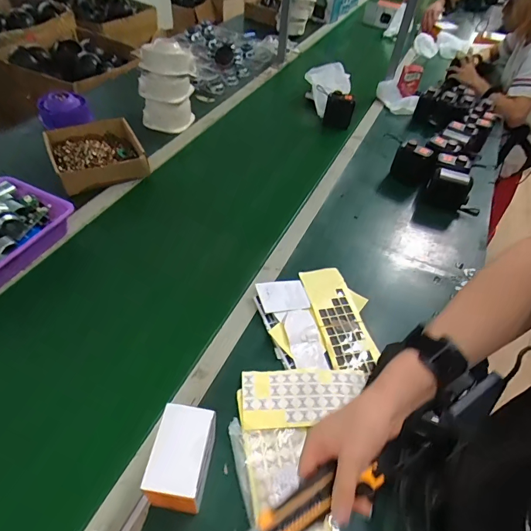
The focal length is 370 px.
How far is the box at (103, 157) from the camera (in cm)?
96.0
